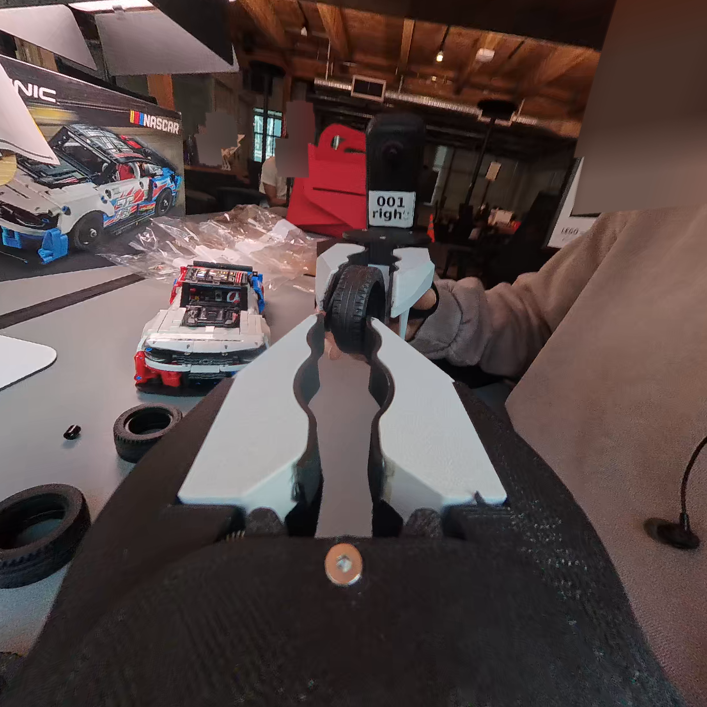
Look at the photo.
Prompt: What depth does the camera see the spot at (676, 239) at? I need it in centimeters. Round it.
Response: 22 centimeters

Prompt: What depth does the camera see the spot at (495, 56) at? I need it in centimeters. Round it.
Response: 474 centimeters

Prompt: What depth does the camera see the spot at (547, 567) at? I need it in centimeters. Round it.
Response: 5 centimeters

